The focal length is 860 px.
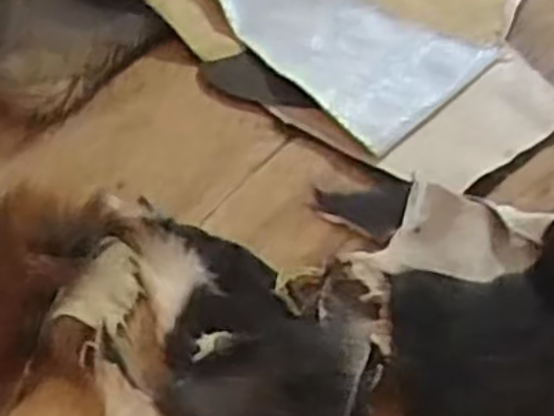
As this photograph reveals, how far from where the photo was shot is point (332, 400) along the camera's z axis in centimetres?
41.4

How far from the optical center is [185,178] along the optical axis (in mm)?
551

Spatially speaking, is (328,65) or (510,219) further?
(328,65)

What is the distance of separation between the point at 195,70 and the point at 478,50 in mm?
197

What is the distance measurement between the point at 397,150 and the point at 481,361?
6.08 inches

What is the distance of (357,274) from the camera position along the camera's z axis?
47.6 centimetres

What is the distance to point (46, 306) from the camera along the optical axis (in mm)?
459

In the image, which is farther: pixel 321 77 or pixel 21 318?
pixel 321 77

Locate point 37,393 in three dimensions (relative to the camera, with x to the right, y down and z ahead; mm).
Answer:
(-126, 98, 459)

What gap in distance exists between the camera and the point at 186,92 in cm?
59.5

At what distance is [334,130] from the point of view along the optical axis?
0.553 m

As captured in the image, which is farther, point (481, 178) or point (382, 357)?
point (481, 178)

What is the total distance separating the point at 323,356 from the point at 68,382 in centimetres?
13.8

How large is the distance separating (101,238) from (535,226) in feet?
0.804

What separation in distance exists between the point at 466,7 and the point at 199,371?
0.350 m

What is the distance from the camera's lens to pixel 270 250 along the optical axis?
1.660ft

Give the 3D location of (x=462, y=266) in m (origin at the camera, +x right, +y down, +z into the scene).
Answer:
(0.102, 0.032, 0.471)

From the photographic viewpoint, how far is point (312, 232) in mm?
511

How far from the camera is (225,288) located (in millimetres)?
466

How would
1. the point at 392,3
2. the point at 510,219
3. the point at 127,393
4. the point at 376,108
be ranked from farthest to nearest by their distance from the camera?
the point at 392,3
the point at 376,108
the point at 510,219
the point at 127,393

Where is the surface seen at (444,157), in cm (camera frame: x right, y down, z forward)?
(10.3, -3.1, 52.7)

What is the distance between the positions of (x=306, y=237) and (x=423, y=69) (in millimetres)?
158

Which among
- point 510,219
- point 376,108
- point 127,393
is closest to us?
point 127,393
